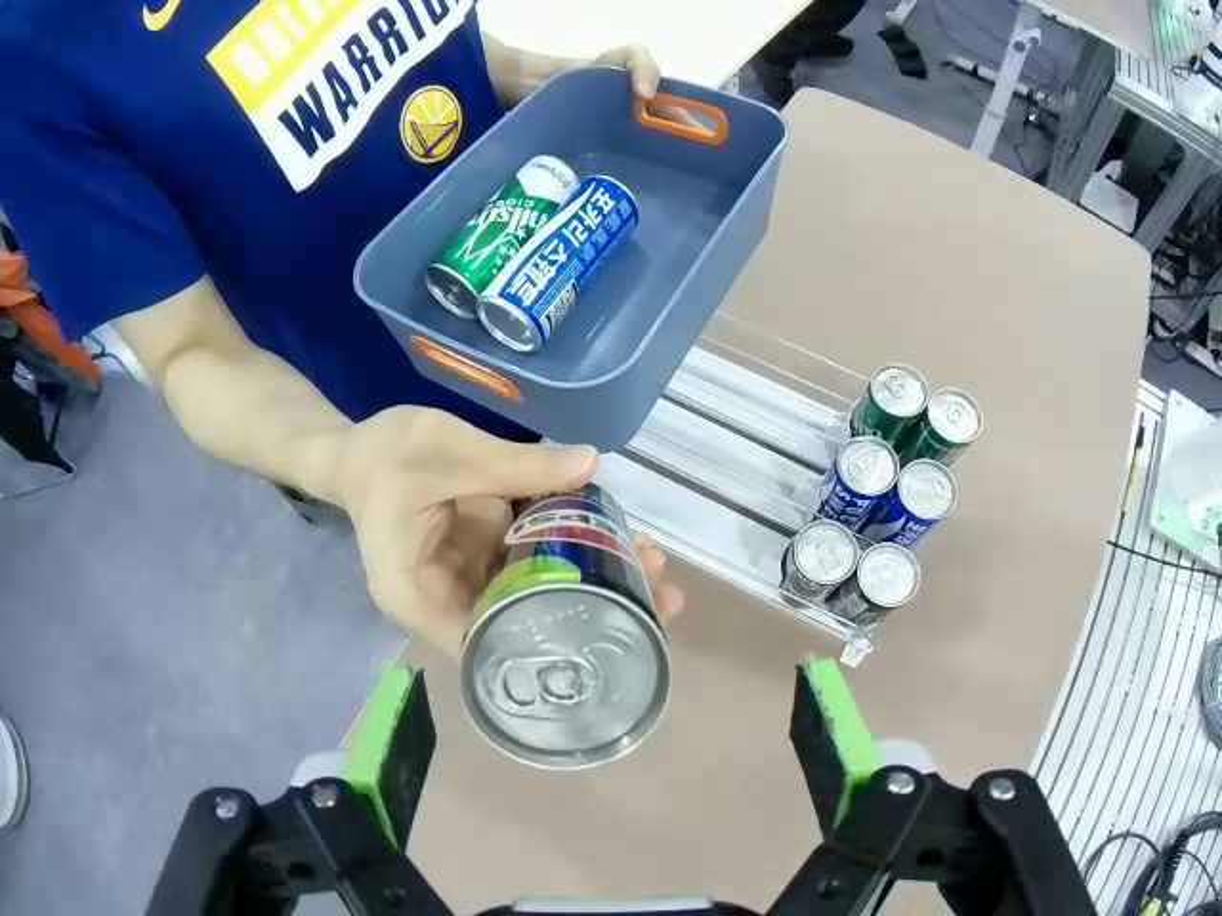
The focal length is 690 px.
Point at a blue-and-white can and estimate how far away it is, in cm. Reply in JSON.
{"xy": [531, 294], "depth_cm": 42.2}
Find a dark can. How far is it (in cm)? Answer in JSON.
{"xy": [566, 663], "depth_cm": 17.7}
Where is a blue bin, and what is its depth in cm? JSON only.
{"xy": [701, 186], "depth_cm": 52.1}
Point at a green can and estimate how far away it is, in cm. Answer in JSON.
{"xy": [520, 208], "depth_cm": 45.7}
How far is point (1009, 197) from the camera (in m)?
0.81
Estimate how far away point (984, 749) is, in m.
0.55
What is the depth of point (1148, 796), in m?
0.60
